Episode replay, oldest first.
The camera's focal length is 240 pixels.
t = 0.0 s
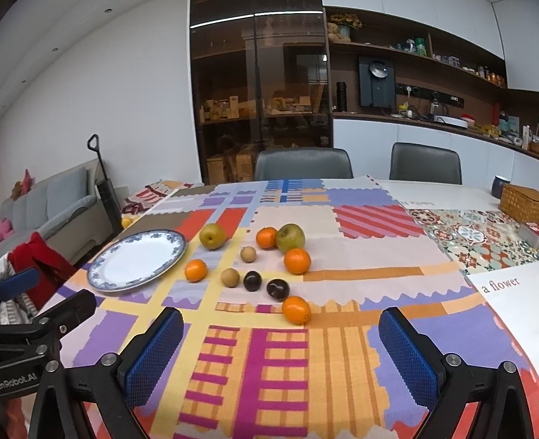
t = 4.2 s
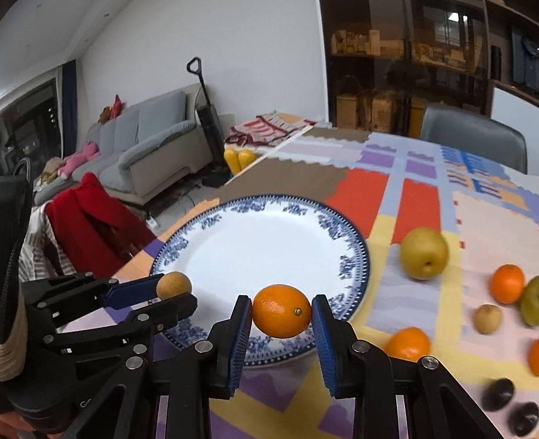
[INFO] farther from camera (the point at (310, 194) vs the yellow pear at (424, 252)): the point at (310, 194)
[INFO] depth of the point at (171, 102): 1863 mm
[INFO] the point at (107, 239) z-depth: 401 mm
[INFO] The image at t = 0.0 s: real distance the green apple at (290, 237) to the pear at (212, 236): 141 mm
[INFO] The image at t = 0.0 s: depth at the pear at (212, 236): 418 mm
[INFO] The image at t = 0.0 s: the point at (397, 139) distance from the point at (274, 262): 1230 mm
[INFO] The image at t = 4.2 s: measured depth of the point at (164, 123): 1939 mm
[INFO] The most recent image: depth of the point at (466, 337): 127 mm
